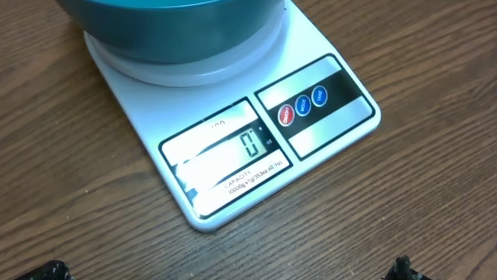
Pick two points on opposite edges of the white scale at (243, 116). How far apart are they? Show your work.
Actual size ≈ 14.9 cm
Opposite edges: (140, 138), (318, 29)
Apparent size = sqrt((318 - 140)^2 + (138 - 29)^2) = 209 px
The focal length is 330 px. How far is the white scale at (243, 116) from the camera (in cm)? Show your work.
Distance = focal length * actual size / apparent size = 330 * 14.9 / 209 = 23.5 cm
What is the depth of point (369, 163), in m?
0.227
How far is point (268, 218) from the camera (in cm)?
21.1
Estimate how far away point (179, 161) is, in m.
0.202
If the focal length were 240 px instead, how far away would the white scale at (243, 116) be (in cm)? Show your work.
Distance = focal length * actual size / apparent size = 240 * 14.9 / 209 = 17.1 cm
